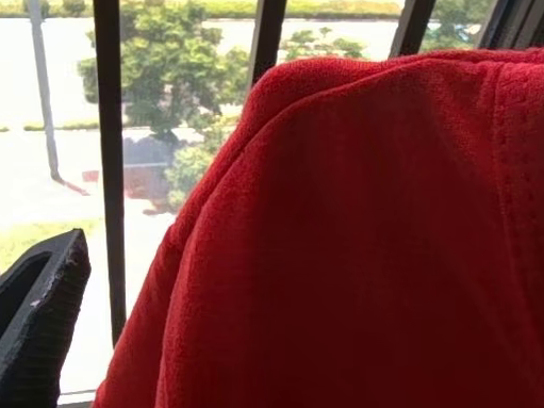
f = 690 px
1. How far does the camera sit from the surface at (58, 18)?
45.6 centimeters
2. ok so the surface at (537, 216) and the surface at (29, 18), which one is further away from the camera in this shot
the surface at (29, 18)
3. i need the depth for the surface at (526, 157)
10.6 centimeters
